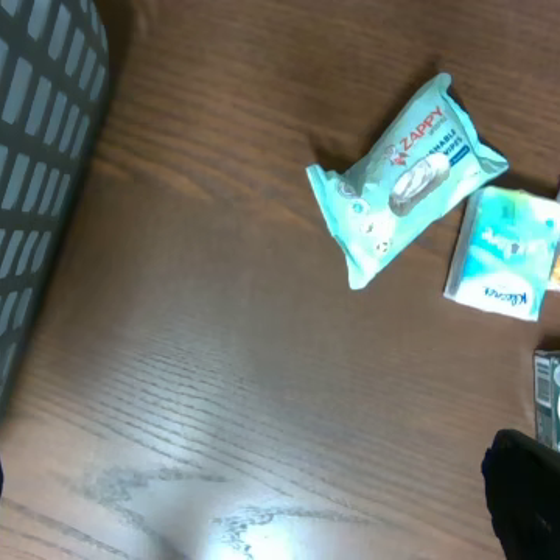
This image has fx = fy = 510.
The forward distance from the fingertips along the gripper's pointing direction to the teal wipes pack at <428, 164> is 0.226 metres.
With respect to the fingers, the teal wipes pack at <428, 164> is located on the right.
